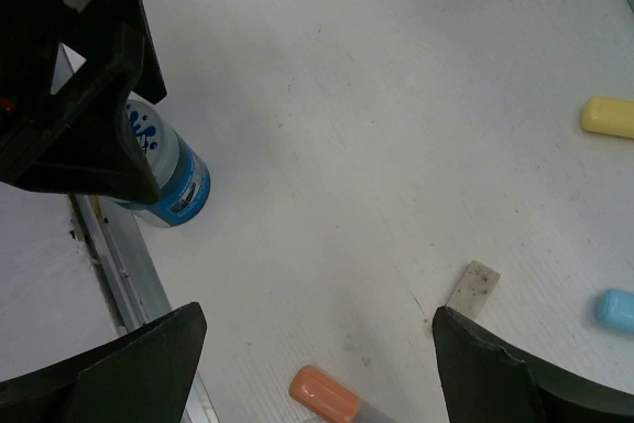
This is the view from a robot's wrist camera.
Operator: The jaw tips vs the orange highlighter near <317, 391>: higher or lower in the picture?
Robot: higher
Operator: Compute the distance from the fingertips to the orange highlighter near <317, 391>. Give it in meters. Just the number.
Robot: 0.134
